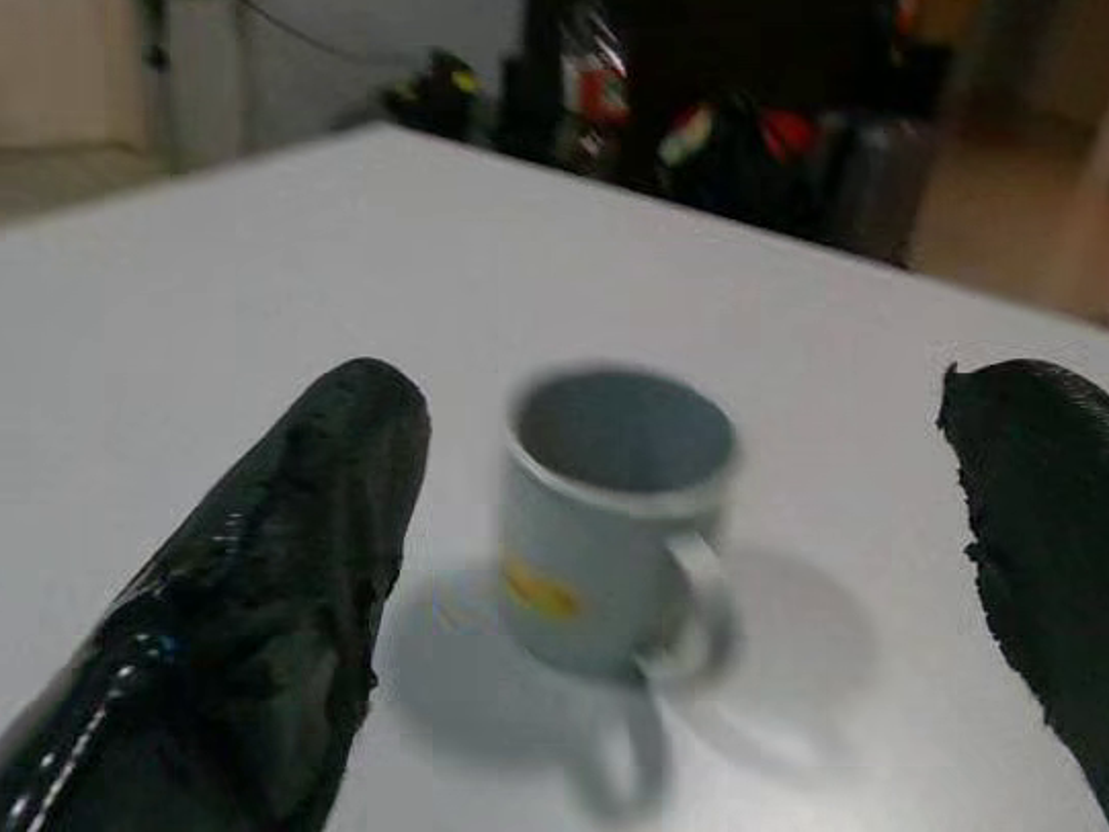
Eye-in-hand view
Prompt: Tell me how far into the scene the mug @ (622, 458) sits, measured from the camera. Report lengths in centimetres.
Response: It's roughly 30.1 cm from the lens.

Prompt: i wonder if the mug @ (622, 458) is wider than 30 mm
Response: yes

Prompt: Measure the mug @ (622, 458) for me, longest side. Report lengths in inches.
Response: Around 4.0 in, longest side.

